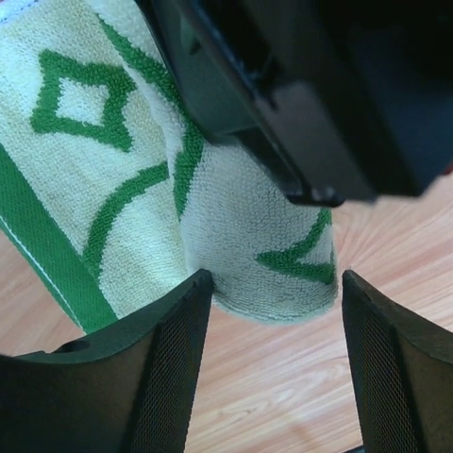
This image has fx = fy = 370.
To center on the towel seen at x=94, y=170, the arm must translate left.
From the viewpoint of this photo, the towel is 14.1cm away.
